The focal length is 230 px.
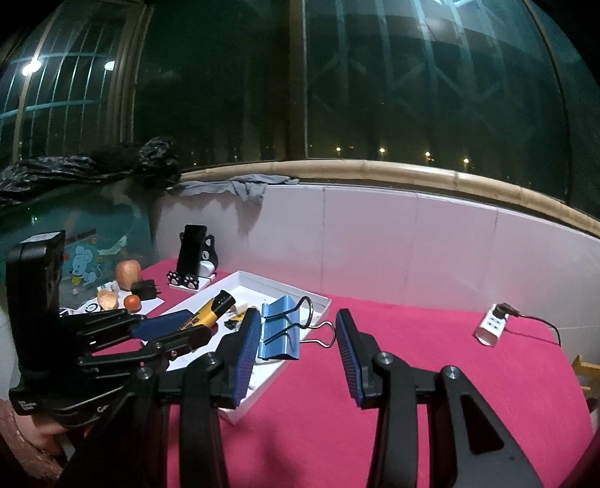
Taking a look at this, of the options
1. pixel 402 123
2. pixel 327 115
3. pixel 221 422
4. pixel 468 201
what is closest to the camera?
pixel 221 422

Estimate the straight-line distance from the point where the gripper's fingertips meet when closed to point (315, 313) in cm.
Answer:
36.4

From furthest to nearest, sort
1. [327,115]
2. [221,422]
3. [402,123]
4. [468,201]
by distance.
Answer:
[327,115], [402,123], [468,201], [221,422]

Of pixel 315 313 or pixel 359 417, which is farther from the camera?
pixel 315 313

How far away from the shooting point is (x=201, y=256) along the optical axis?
60.2 cm

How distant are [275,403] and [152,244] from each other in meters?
0.711

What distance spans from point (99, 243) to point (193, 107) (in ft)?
2.055

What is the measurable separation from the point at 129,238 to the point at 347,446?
29.29 inches

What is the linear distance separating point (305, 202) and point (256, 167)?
0.530ft

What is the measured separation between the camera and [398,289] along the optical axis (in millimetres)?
487

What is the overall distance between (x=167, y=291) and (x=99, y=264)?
0.235 metres

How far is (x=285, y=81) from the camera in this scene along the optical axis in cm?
55.9

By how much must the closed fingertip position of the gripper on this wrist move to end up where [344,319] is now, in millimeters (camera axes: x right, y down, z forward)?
(22, -4, -19)

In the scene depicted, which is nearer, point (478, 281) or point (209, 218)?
point (478, 281)

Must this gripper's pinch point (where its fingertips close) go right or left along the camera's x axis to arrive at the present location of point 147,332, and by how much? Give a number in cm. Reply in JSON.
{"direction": "left", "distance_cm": 12.7}

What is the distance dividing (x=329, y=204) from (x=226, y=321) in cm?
32.3

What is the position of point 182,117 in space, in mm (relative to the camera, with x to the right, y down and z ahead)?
(-478, -567, 752)

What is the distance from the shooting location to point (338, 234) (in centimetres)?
50.0

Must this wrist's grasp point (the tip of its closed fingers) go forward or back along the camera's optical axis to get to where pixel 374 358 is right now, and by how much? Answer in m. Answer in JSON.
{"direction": "back", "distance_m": 0.049}

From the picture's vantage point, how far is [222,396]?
0.210 ft

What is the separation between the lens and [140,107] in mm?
807

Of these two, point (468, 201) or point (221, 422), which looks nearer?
point (221, 422)

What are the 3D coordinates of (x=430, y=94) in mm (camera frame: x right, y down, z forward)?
(393, -471, 475)

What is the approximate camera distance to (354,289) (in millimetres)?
527

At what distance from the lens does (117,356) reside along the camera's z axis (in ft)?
0.345

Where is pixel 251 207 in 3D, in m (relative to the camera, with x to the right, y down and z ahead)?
(-0.115, -0.113, 0.553)

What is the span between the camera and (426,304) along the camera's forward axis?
0.471m
